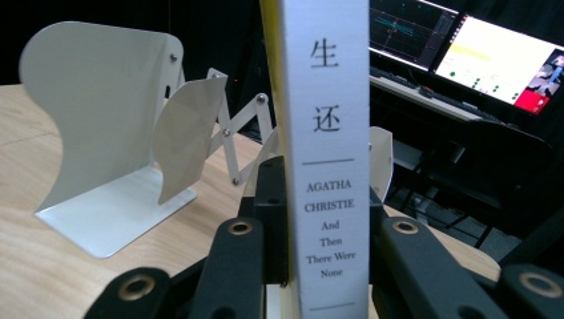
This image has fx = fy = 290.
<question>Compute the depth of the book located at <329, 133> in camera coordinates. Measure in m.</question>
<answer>0.059m</answer>
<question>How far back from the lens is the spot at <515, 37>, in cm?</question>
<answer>158.7cm</answer>
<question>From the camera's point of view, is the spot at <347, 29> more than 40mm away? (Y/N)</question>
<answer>Y</answer>
